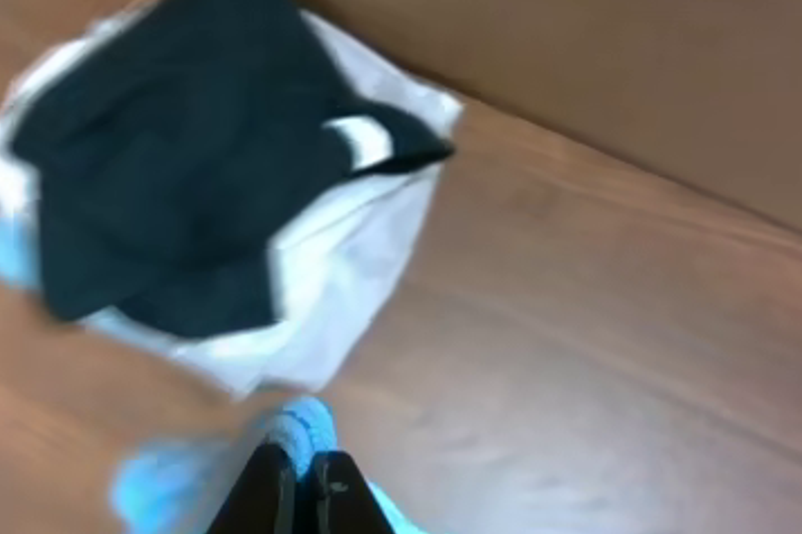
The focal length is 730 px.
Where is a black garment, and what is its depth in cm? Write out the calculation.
Pixel: (178, 144)
Edge pixels: (51, 312), (322, 49)
Apparent span = sqrt((322 - 51)**2 + (312 - 49)**2) = 378 px
Physical span ~ 23.9 cm
Distance = focal length * physical span / apparent span = 730 * 23.9 / 378 = 46.2 cm
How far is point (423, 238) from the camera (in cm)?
56.3
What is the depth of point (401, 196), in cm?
55.3
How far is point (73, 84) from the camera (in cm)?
46.7
